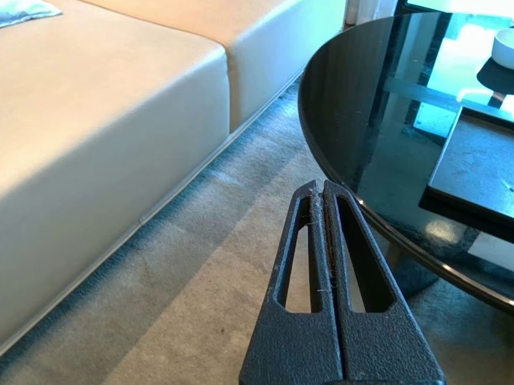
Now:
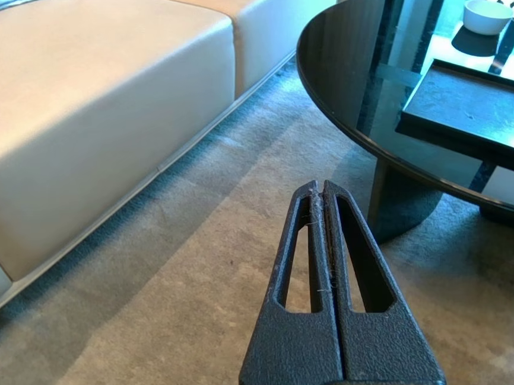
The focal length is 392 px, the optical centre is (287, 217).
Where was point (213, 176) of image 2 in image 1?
[205, 221]
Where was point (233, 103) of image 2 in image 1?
[229, 137]
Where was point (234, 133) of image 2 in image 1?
[230, 167]
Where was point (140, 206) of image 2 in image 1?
[121, 258]
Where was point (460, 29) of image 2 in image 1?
[487, 62]
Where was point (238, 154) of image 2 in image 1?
[234, 193]
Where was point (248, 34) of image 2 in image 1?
[245, 63]
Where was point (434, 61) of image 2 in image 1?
[463, 109]
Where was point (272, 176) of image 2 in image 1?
[270, 220]
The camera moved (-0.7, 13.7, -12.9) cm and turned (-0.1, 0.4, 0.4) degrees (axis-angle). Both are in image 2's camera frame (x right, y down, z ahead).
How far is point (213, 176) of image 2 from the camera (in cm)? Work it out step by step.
Same point in image 1: (205, 221)
Lens distortion: small
With the camera's turn undone = (205, 221) rotated by (0.1, -0.4, -0.4) degrees = (202, 221)
Parallax in y = 221 - 176 = 45 px
Pixels from centre = 221 - 217 = 4 px
Depth = (focal length * move down - pixels from centre * move ahead) / parallax = (392 * 13.7 - 4 * (-12.9)) / 45 = (5370.4 - (-51.6)) / 45 = 5422 / 45 = 120.5 cm
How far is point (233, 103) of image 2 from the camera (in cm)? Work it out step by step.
Same point in image 1: (229, 137)
Lens distortion: small
With the camera's turn undone = (229, 137) rotated by (0.1, -0.4, -0.4) degrees = (226, 137)
Parallax in y = 137 - 103 = 34 px
Pixels from centre = 137 - 217 = -80 px
Depth = (focal length * move down - pixels from centre * move ahead) / parallax = (392 * 13.7 - (-80) * (-12.9)) / 34 = (5370.4 - 1032) / 34 = 4338.4 / 34 = 127.6 cm
